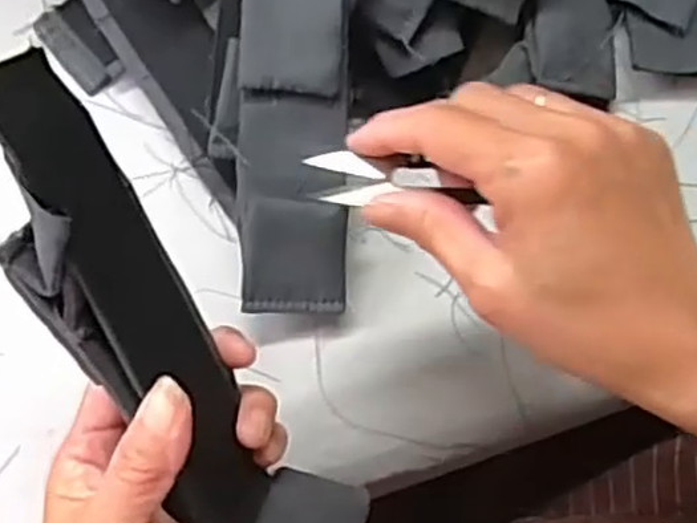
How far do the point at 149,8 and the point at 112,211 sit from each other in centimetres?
17.2

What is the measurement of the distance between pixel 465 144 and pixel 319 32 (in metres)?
0.131

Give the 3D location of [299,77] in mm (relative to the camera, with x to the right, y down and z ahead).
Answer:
(-19, -79, 375)

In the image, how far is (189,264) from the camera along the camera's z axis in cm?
40.4

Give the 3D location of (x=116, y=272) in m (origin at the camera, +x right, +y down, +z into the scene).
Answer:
(-0.074, 0.003, 0.292)

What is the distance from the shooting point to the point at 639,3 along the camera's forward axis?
0.403m

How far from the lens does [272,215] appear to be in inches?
15.12

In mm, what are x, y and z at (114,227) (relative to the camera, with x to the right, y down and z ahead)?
(-74, -11, 292)

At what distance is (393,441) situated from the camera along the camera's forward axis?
40.4 cm

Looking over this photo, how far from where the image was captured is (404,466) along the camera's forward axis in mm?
406

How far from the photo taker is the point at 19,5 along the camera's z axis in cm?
45.3

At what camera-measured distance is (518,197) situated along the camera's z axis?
9.98 inches

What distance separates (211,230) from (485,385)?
150 millimetres

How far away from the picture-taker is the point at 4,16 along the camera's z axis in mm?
454

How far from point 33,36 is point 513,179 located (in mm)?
297

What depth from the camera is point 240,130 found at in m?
0.393

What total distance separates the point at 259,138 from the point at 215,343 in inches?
4.00
